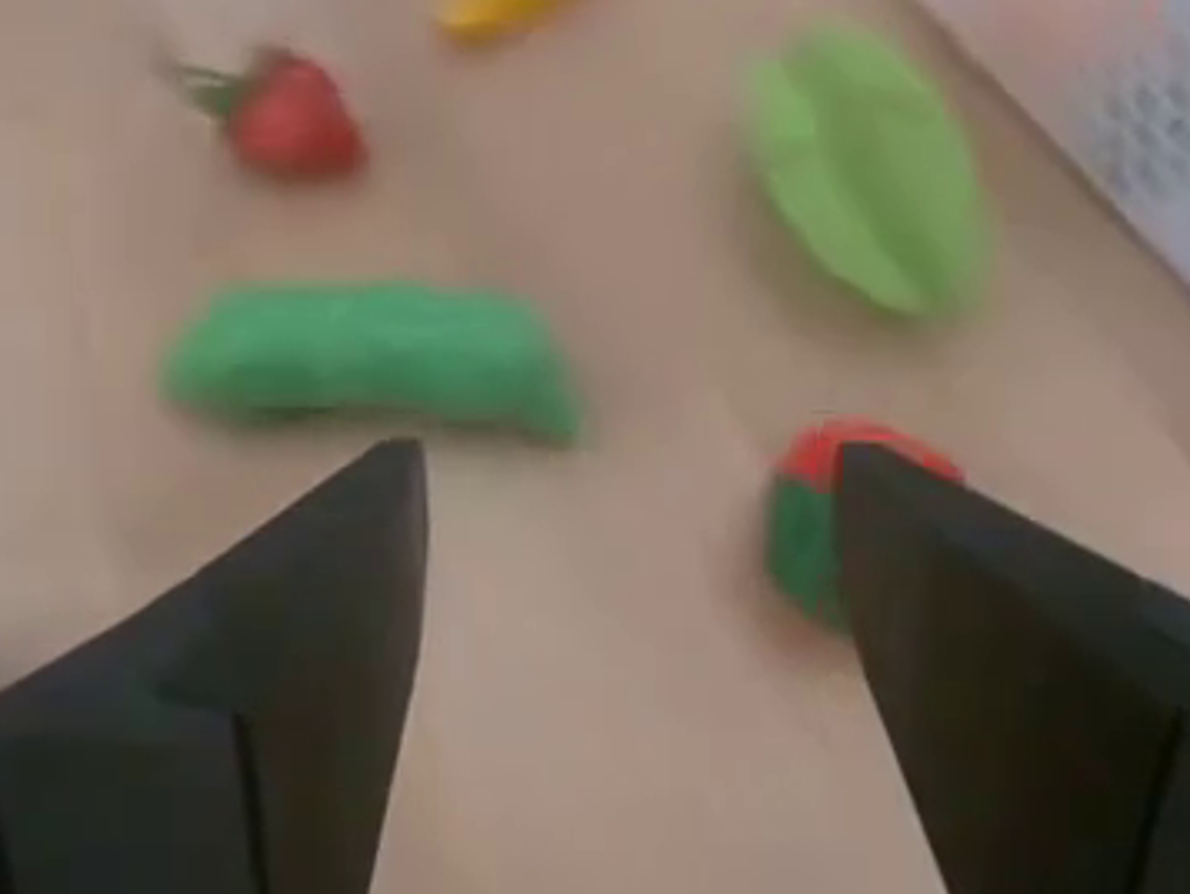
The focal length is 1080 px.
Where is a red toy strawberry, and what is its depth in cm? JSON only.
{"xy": [278, 108], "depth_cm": 26.5}
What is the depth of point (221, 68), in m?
0.303
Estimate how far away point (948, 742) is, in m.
0.090
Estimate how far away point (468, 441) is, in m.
0.251
